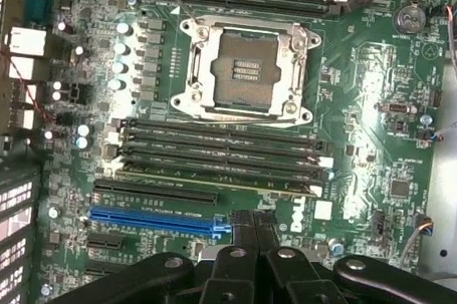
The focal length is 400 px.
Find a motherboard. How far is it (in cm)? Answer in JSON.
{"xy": [215, 87], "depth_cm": 28.7}
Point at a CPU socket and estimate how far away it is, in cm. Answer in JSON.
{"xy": [246, 67], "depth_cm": 28.7}
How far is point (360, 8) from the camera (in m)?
0.289
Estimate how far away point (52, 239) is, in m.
0.292
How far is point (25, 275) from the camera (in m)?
0.286
